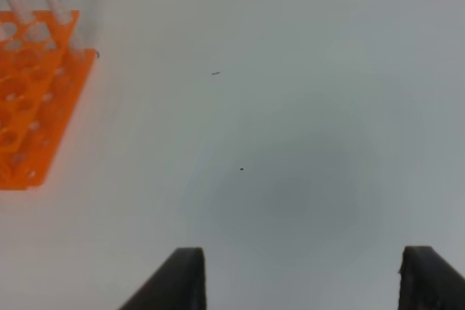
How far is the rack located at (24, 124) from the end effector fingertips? approximately 0.380 meters
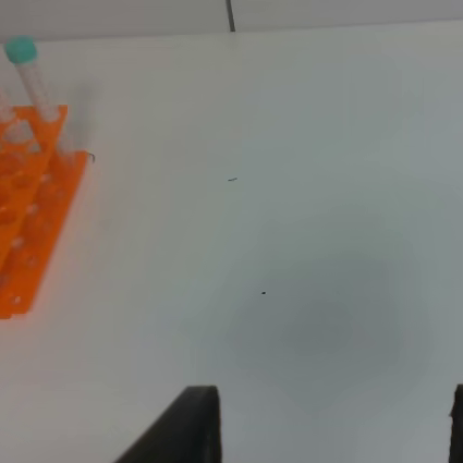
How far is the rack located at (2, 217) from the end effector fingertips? approximately 0.401 meters
